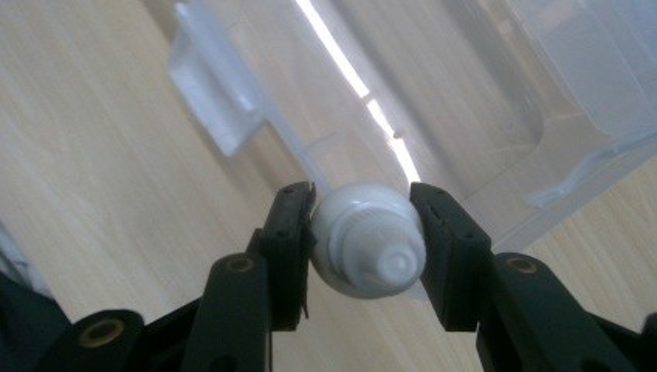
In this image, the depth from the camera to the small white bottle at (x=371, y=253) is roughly 7 centimeters.
